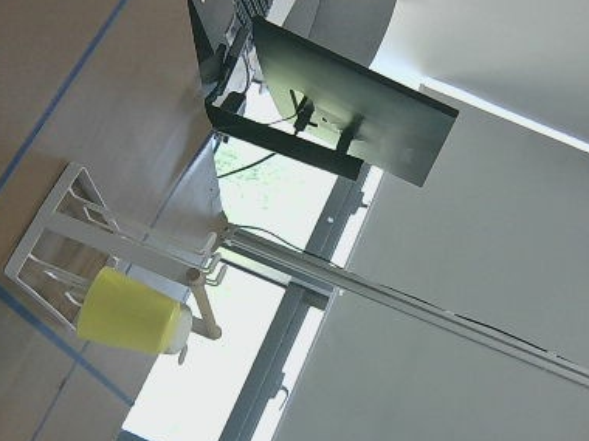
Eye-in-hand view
Question: Which one is farther, camera-wise: point (217, 27) or point (37, 62)?
[a] point (37, 62)
[b] point (217, 27)
Answer: b

Question: Please determine how far apart point (217, 27) and point (84, 398) are.
[a] 59.1 centimetres
[b] 105.7 centimetres
Answer: a

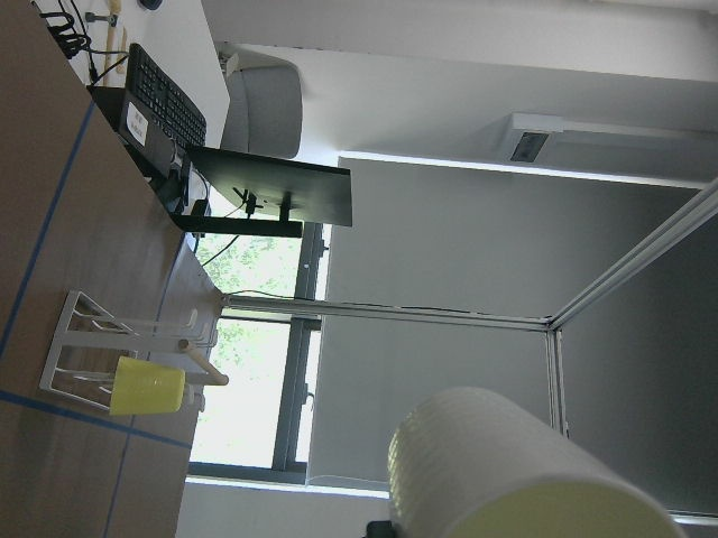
Question: Which one is farther, camera-wise: point (441, 397) or point (344, 179)?
[a] point (344, 179)
[b] point (441, 397)
Answer: a

Question: Please determine how far apart point (24, 354) and point (250, 201) are.
[a] 228.6 centimetres
[b] 104.9 centimetres
[c] 154.8 centimetres
[d] 71.0 centimetres
Answer: d

